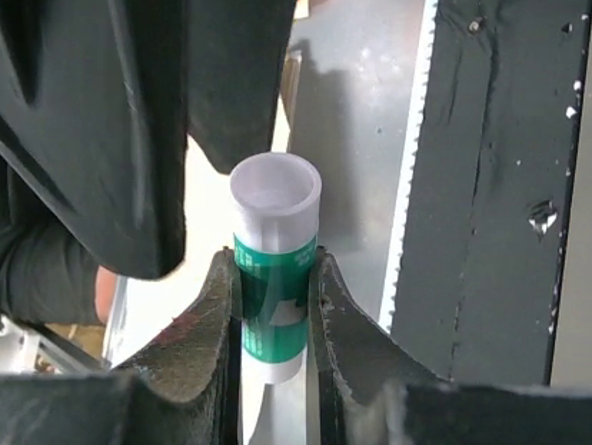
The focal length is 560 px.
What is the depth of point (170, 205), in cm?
8.7
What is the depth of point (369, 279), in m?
0.43
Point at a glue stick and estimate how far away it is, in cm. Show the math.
Position in the image: (276, 188)
Edge pixels: (239, 269), (311, 269)
Apparent size = 311 - 239 = 72 px
Actual size ≈ 1.6 cm
Distance = focal length × actual size / apparent size = 560 × 1.6 / 72 = 12.4 cm
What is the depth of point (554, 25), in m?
0.36
